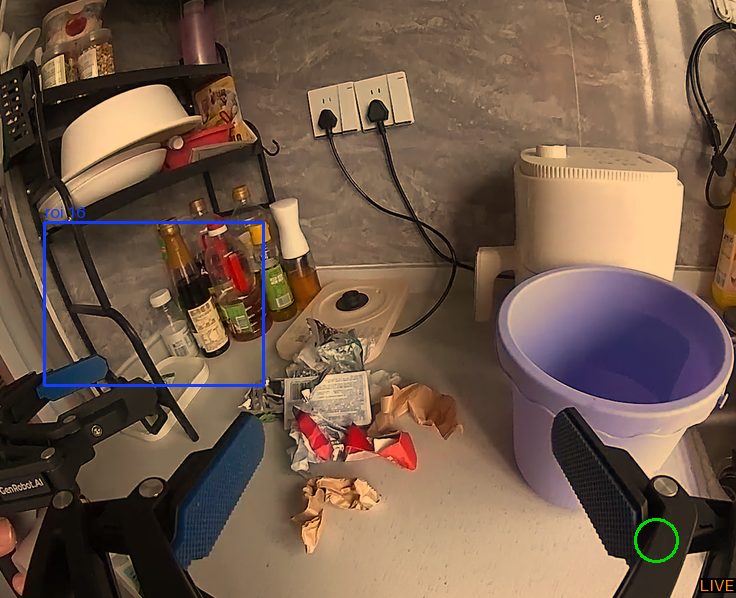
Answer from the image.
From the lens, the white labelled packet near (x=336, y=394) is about 41 cm away.
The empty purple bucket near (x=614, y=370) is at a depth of 32 cm.
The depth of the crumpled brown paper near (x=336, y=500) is 31 cm.
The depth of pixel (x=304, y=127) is 59 cm.
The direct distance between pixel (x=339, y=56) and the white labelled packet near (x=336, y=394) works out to 52 cm.
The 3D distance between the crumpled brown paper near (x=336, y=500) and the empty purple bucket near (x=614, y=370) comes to 32 cm.
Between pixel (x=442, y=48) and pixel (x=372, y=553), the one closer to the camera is pixel (x=372, y=553).
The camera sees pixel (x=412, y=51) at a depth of 47 cm.
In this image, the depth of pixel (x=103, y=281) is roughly 50 cm.
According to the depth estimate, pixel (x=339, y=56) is 51 cm from the camera.
